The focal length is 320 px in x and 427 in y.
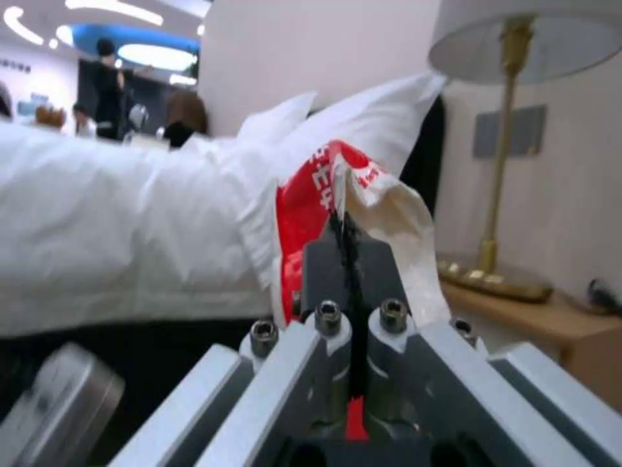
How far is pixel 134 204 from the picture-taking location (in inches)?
21.72

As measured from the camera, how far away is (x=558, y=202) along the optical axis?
29.27 inches

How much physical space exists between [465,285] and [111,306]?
64.3 centimetres

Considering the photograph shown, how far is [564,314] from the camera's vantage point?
52.9 cm

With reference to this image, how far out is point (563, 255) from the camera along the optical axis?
2.386ft

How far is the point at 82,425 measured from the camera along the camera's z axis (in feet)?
0.543

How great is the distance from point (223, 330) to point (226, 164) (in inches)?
10.19

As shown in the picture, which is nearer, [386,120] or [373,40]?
[386,120]

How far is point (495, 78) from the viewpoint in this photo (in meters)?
0.729

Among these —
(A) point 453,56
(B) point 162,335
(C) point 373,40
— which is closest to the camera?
(B) point 162,335

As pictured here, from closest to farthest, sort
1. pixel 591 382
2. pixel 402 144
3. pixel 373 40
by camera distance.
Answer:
1. pixel 591 382
2. pixel 402 144
3. pixel 373 40

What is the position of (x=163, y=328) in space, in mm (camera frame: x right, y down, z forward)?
(-283, 134, 604)

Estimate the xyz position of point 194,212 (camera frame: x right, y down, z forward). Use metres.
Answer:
(-0.214, -0.031, 0.581)

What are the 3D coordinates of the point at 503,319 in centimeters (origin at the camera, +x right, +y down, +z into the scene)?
(30.6, 10.1, 50.0)

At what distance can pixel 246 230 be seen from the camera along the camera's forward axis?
0.597m

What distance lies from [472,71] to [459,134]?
10.15 inches

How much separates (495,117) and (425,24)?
1.489 ft

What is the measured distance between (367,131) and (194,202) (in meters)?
0.590

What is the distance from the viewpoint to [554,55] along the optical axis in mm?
659

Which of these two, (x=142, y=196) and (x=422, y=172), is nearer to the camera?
(x=142, y=196)

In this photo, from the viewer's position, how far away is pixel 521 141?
825 millimetres

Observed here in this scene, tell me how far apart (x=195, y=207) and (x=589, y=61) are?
2.614 ft

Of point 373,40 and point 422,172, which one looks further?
point 373,40
